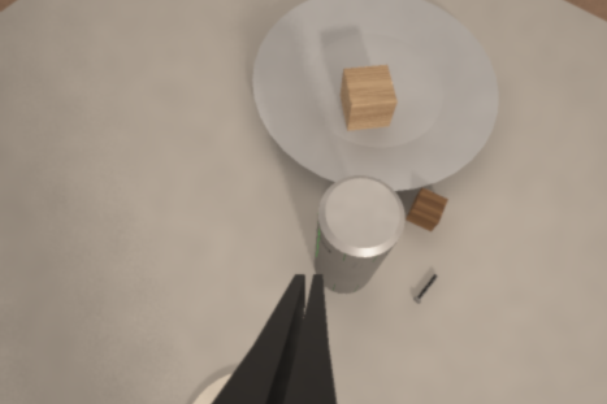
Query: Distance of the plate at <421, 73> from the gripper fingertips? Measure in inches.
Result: 14.5 inches.
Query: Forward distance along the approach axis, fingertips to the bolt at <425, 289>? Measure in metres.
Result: 0.207 metres.
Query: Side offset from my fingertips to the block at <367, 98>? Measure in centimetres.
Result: Right: 3.6 centimetres.
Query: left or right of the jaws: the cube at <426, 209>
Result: Right.
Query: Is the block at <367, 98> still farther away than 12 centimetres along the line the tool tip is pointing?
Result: Yes.
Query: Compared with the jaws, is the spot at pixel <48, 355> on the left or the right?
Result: Left.
